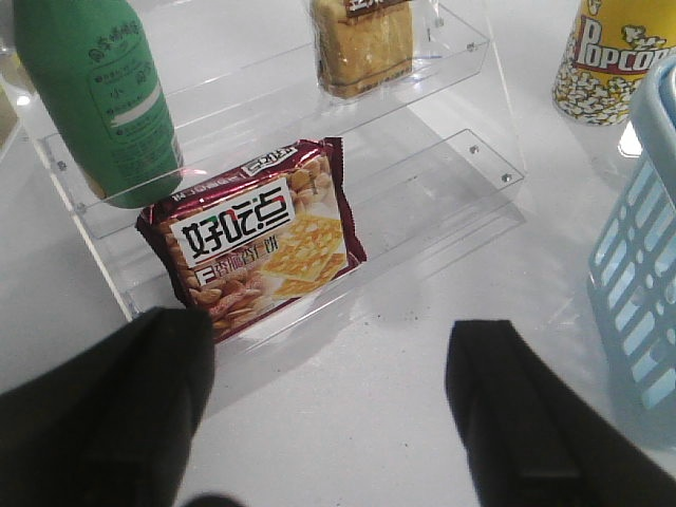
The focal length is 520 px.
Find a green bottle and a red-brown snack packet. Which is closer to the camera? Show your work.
Green bottle: at (82, 50), depth ≈ 26.5 cm
Red-brown snack packet: at (251, 238), depth ≈ 35.0 cm
Compare the depths: 26.5 < 35.0
Closer to the camera: green bottle
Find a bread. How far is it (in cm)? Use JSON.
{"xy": [364, 50], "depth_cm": 39.1}
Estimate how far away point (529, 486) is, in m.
0.071
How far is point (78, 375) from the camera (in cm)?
8.3
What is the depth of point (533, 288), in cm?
43.9
